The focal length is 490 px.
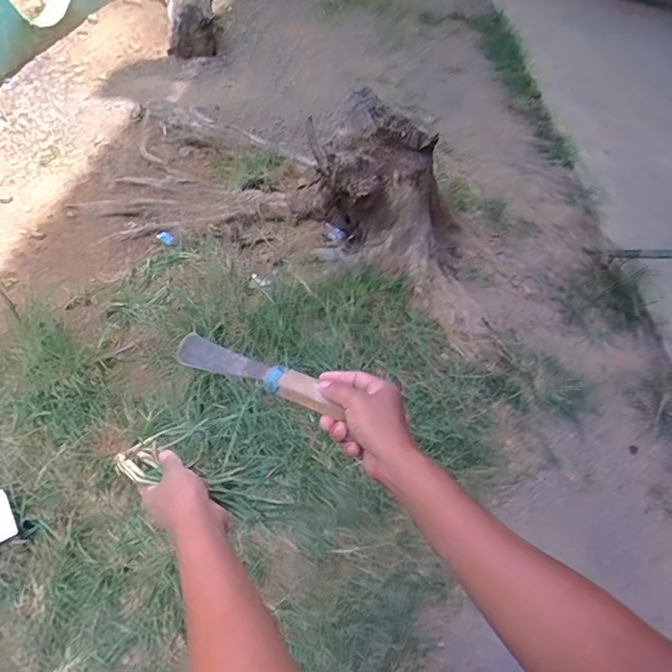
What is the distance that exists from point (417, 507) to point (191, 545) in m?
0.189

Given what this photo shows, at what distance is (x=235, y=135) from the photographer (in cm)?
241.1

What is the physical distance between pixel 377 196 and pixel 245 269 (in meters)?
0.581

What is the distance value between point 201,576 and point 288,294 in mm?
1398

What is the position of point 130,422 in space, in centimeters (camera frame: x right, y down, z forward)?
(-59.4, 24.9, 140.5)

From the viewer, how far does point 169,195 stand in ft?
6.929

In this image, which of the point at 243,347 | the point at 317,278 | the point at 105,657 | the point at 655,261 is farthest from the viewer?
the point at 655,261

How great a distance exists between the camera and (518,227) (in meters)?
2.562

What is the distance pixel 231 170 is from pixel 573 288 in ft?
5.544

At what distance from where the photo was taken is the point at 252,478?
134.8 centimetres

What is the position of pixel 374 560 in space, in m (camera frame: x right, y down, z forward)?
(0.102, 0.593, 1.282)

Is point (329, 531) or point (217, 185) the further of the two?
point (217, 185)

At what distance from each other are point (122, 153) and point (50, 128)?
0.401 meters

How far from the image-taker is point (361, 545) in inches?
51.12

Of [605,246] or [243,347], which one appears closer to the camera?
[243,347]

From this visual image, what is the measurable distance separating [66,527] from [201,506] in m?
1.004

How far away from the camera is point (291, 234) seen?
203.0 centimetres

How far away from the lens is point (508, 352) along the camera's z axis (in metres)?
1.865

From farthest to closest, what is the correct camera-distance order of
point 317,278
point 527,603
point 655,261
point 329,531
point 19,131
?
1. point 19,131
2. point 655,261
3. point 317,278
4. point 329,531
5. point 527,603

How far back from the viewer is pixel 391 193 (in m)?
1.854

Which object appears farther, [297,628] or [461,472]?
[461,472]

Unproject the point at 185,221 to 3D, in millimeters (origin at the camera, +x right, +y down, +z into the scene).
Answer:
(-626, -477, 2026)

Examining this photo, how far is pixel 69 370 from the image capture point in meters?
1.433
